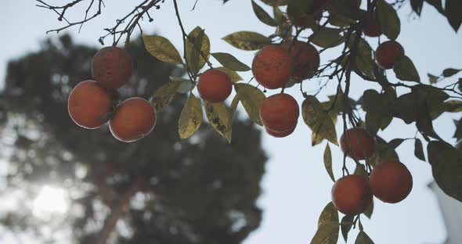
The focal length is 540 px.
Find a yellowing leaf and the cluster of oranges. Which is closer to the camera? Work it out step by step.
Yellowing leaf: pixel (247, 40), depth ≈ 88.8 cm
Cluster of oranges: pixel (106, 101), depth ≈ 74.2 cm
Compare the depths: 74.2 < 88.8
Closer to the camera: cluster of oranges
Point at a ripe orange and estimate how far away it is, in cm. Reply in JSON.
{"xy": [89, 104], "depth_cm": 72.7}
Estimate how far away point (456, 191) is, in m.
0.679
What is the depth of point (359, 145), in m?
0.777
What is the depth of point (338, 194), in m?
0.710
